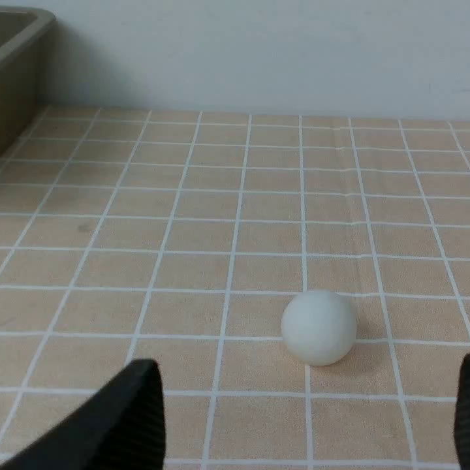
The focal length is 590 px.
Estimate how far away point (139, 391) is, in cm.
10.1
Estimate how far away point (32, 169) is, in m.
0.48
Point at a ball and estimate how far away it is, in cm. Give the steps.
Location: (319, 328)
Edge pixels: (281, 328), (357, 328)
Size in pixels = 357 - 281 = 76 px
True size ≈ 4.0 cm
Distance from the camera = focal length · true size / size in pixels = 590 · 4.0 / 76 = 31.1 cm
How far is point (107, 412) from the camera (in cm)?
9.3
